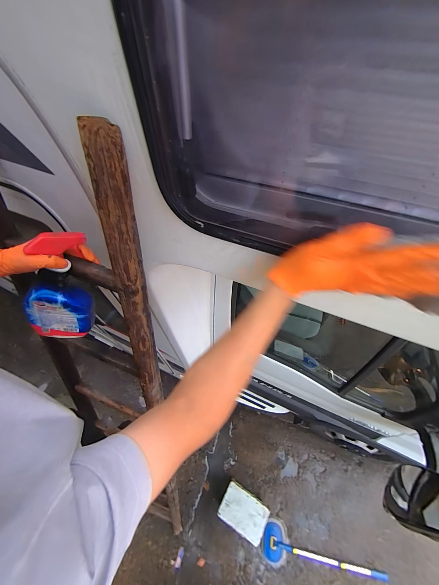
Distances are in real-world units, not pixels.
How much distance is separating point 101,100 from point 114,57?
64 mm

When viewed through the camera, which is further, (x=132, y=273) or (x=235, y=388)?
(x=132, y=273)

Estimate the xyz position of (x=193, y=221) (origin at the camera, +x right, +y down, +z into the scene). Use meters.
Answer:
(-0.042, -0.116, 0.360)

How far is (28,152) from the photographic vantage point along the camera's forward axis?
0.427 metres

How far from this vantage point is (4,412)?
21.5 centimetres

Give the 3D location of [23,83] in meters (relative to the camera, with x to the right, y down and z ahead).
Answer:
(-0.271, -0.289, 0.303)

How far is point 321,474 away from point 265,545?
0.685 m

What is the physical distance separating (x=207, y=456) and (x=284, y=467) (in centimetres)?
70.9

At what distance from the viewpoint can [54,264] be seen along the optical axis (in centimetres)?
40.2

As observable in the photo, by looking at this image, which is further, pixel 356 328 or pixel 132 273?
pixel 356 328

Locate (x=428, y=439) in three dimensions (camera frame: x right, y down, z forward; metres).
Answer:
(0.925, 0.649, 0.970)

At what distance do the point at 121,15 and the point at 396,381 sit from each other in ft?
5.045

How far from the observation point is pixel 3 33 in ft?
0.871

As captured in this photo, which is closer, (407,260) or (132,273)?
(407,260)

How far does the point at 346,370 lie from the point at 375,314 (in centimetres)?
144.0

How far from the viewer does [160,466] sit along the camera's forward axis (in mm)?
257

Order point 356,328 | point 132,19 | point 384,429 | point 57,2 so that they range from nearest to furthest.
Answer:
point 132,19 → point 57,2 → point 384,429 → point 356,328

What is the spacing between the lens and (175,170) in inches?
11.39

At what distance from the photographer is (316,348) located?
138.4 centimetres

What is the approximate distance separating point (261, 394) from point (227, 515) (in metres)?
0.862

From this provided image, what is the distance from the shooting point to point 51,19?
0.778ft

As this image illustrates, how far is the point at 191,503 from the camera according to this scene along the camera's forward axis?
1.900 metres

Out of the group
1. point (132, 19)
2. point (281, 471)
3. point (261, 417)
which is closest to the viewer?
point (132, 19)
